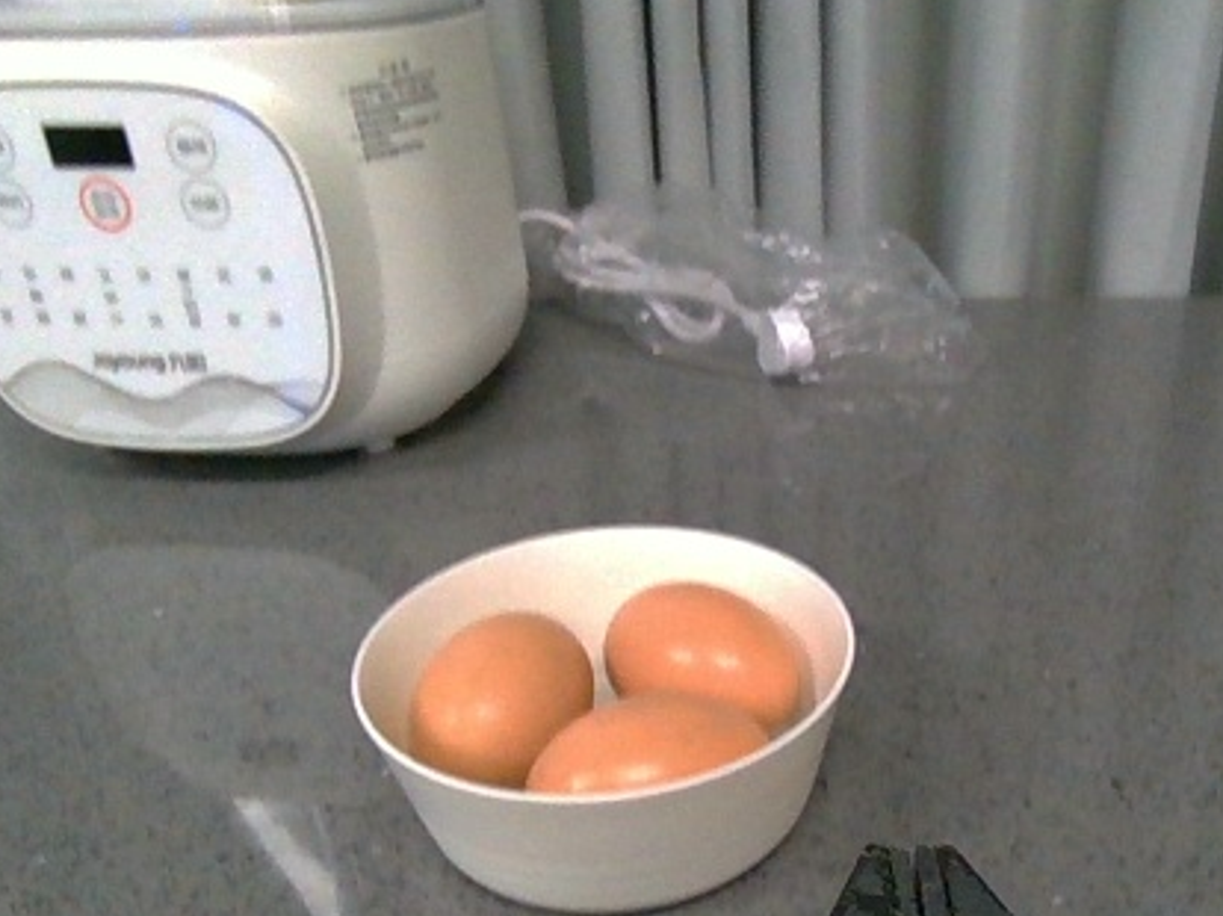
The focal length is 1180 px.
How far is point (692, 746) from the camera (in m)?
0.252
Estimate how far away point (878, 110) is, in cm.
65.0
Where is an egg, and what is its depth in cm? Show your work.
Pixel: (648, 740)
Endpoints: (537, 762), (751, 719)
Apparent span = √((751 − 537)² + (762 − 719)²) = 218 px
Physical span ≈ 4.8 cm
Distance = focal length × physical span / apparent span = 1180 × 4.8 / 218 = 26.0 cm
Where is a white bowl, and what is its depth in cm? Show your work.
Pixel: (615, 852)
Endpoints: (361, 719), (831, 719)
Apparent span = 831 − 361 = 470 px
Physical span ≈ 10.4 cm
Distance = focal length × physical span / apparent span = 1180 × 10.4 / 470 = 26.1 cm
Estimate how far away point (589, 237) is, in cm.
65.6
